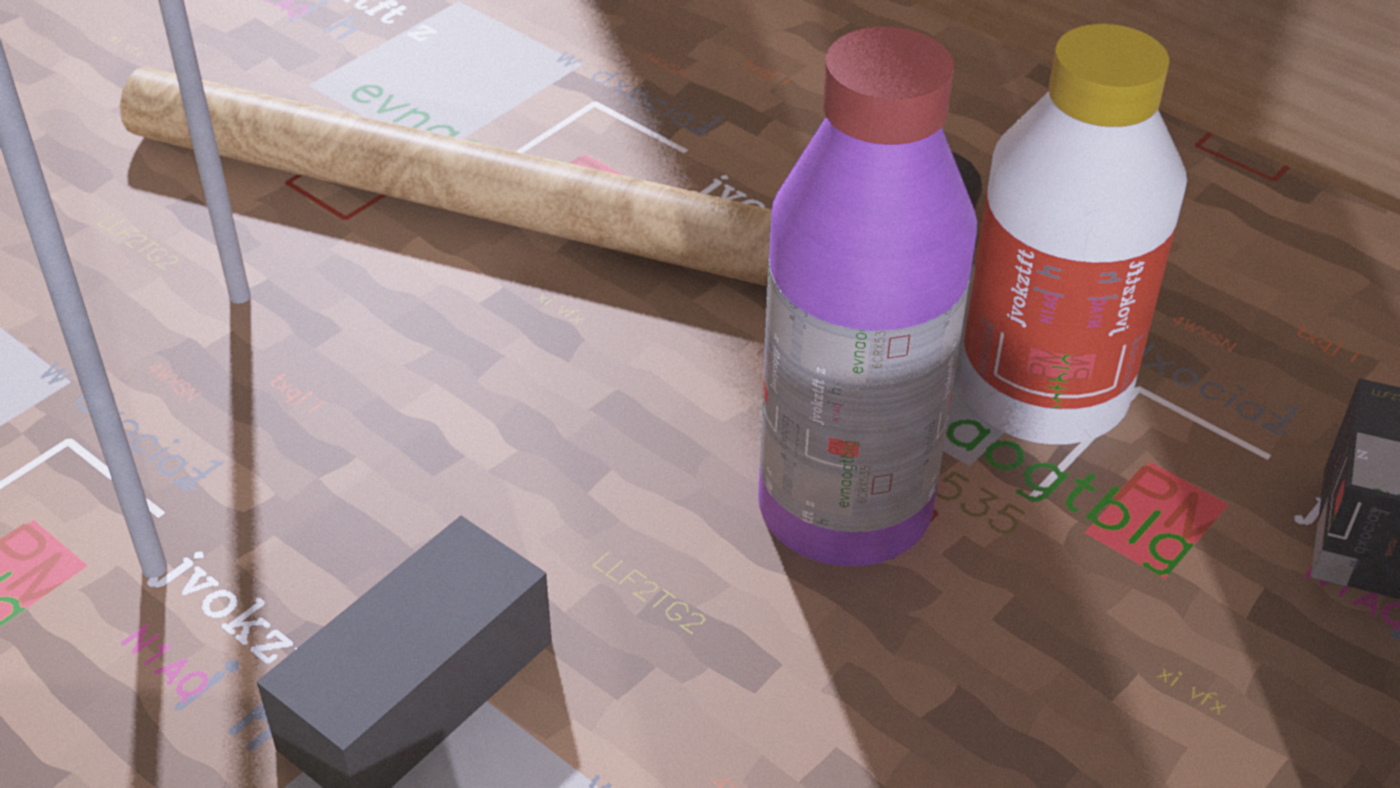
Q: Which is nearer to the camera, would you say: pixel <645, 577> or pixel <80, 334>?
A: pixel <80, 334>
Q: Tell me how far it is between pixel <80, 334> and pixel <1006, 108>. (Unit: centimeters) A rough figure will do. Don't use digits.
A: thirty-seven centimetres
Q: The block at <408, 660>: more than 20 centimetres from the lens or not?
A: yes
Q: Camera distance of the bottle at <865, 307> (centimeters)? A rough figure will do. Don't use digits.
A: forty-three centimetres
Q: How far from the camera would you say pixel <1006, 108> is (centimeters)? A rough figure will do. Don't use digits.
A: sixty-six centimetres
